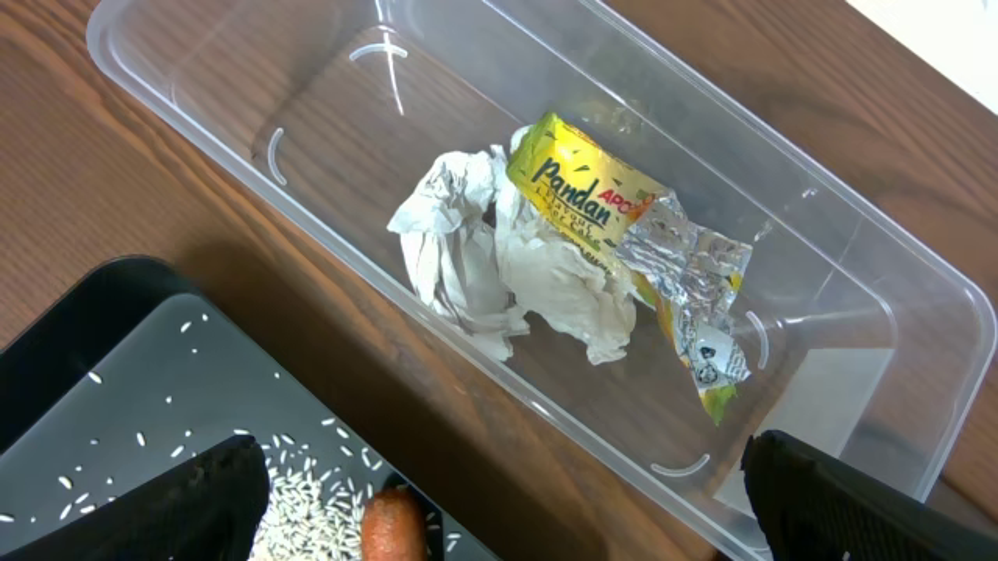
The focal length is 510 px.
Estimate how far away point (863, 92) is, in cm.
31.4
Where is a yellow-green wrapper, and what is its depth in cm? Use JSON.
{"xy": [601, 195], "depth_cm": 23.9}
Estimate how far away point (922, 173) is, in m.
0.31
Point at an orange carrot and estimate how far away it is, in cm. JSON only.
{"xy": [393, 530], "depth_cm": 21.0}
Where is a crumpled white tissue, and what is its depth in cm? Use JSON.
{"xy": [484, 257], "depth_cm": 23.9}
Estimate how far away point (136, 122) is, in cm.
26.2
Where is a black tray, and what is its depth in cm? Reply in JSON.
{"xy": [94, 359], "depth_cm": 23.3}
